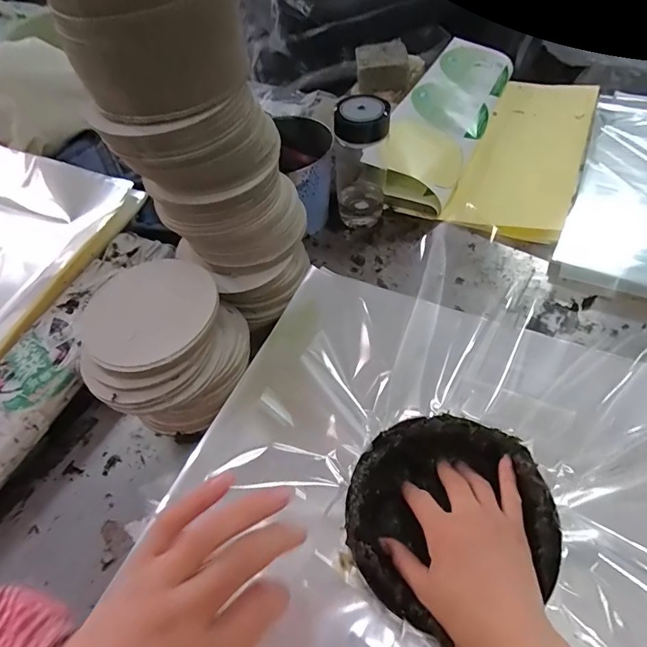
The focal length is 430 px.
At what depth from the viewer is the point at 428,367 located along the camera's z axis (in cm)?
40.7

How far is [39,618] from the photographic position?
23.2 cm

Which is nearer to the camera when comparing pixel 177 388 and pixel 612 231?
pixel 177 388

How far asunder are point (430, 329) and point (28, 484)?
487 millimetres

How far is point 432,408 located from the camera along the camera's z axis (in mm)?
407

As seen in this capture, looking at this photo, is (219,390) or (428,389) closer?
(428,389)

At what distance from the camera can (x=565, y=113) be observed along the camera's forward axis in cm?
84.8

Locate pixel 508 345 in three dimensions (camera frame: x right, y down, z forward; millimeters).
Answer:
(169, 20, 389)

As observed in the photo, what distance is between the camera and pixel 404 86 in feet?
2.787

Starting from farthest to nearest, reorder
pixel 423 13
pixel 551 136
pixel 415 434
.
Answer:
pixel 423 13, pixel 551 136, pixel 415 434

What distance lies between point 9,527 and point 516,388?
54.8 centimetres

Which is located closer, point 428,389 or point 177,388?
point 428,389

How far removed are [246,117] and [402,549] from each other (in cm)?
41.3

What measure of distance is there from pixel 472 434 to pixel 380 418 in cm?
8.5

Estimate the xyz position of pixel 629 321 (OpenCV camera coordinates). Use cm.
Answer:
(39.9, -0.3, 55.6)

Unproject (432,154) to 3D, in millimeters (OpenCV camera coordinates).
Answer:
(190, -295, 745)

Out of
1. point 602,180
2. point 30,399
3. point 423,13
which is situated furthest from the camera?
point 423,13

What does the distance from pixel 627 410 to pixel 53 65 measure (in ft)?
2.869

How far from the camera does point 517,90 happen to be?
35.71 inches

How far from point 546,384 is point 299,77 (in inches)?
64.16

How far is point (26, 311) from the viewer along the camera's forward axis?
0.549 metres

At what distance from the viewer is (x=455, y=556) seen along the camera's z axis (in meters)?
0.309

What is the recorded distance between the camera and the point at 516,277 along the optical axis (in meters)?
0.625
